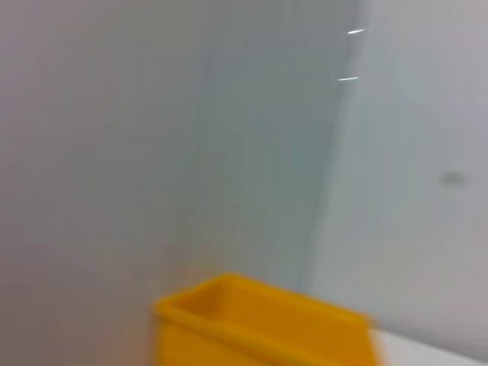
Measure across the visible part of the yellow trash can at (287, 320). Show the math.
Physical span ≈ 22.4 cm
Opposite edges: (155, 320), (368, 320)
Span in pixels = 368 - 155 = 213 px
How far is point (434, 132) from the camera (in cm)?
74.0
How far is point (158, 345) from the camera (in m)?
0.481
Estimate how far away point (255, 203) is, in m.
0.608
